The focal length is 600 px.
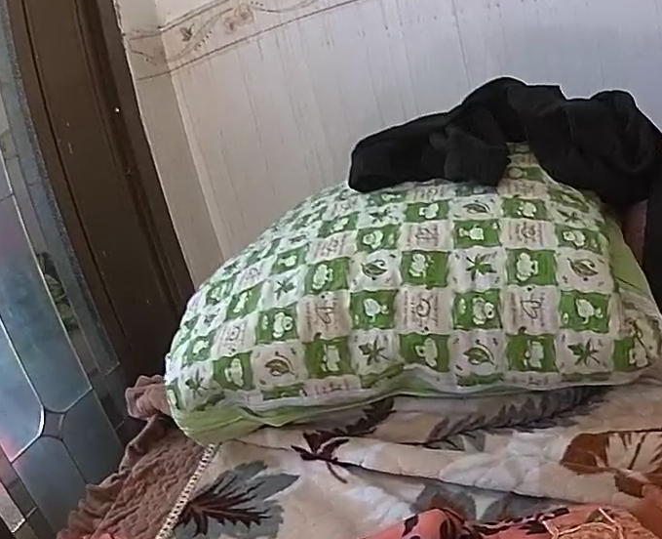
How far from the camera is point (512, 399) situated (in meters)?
0.558

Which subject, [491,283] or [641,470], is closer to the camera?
[641,470]

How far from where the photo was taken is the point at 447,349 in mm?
522

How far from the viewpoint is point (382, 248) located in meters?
0.572

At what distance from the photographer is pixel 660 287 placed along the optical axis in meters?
0.555

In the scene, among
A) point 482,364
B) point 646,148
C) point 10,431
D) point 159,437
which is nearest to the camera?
point 482,364

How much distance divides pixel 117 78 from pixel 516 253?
88.6cm

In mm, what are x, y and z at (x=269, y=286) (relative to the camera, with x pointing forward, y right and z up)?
(607, -62, -16)

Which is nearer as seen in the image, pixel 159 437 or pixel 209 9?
pixel 159 437

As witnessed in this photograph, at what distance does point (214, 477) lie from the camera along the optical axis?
59.2 cm

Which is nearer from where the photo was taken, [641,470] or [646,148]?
[641,470]

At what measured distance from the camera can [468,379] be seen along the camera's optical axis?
1.730 feet

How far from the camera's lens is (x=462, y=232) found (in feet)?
1.825

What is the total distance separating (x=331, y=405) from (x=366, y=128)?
0.586 m

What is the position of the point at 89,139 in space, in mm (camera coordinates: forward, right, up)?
(1043, -457, 259)

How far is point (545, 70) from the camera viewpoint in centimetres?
83.0

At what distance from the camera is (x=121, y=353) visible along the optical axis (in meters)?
1.085

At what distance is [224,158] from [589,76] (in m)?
0.703

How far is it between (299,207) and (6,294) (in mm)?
520

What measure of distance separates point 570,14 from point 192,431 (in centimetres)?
74.9

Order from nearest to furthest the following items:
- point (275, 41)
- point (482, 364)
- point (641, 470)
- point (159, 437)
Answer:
point (641, 470), point (482, 364), point (159, 437), point (275, 41)

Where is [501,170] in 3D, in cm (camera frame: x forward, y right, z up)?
(60.7, 17.3, 10.8)

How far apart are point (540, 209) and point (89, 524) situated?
572 mm
